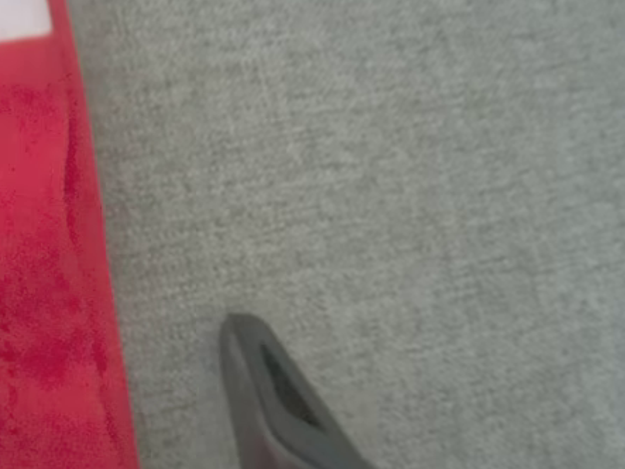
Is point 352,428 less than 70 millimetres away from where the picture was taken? no
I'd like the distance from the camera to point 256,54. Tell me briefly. Its depth is about 117 millimetres.
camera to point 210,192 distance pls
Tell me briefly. Around 111 millimetres.
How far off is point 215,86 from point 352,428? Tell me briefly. My estimate is 58 millimetres.
